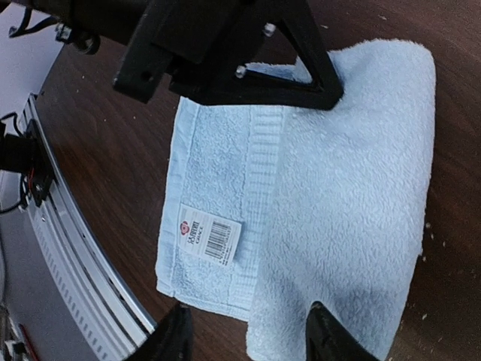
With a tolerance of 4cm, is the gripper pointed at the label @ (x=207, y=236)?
Yes.
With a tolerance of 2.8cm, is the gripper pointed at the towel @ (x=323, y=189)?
No.
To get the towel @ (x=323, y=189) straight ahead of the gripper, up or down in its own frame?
Up.
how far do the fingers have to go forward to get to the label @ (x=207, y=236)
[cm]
7.0cm.
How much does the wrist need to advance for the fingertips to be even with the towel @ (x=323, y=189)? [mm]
47mm.
